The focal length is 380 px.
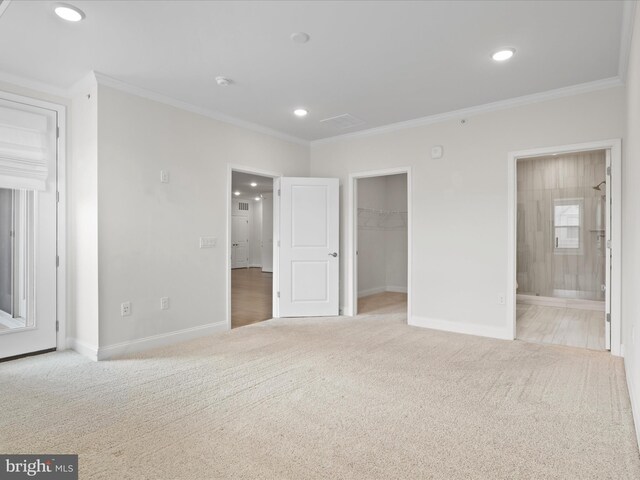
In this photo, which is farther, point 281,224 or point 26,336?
point 281,224

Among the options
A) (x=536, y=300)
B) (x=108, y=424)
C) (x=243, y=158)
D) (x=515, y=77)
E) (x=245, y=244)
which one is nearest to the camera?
(x=108, y=424)

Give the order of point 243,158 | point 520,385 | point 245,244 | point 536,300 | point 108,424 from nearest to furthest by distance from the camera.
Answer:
point 108,424
point 520,385
point 243,158
point 536,300
point 245,244

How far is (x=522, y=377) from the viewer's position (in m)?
3.02

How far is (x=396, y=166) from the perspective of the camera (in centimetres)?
497

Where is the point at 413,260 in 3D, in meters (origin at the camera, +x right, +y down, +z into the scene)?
(1.20, 0.26, 4.84)

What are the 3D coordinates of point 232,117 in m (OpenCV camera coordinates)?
(-1.07, -1.50, 4.61)

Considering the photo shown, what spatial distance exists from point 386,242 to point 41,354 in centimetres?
596

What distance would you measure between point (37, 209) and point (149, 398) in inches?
89.6

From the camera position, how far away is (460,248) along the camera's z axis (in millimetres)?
4457

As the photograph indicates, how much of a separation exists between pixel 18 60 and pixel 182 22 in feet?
5.44

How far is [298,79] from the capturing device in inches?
140

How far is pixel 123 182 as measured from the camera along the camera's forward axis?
362cm

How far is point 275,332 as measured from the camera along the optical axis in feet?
14.6

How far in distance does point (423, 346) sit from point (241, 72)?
3192 mm

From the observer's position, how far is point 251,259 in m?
13.1

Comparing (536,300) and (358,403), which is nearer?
(358,403)

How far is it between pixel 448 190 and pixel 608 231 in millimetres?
1624

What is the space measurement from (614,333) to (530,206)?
148 inches

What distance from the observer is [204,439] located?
210 cm

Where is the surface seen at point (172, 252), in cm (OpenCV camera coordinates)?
(-158, 13, 404)

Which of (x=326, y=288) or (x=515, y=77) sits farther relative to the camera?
(x=326, y=288)

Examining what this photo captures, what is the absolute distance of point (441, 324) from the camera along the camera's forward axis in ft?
15.1
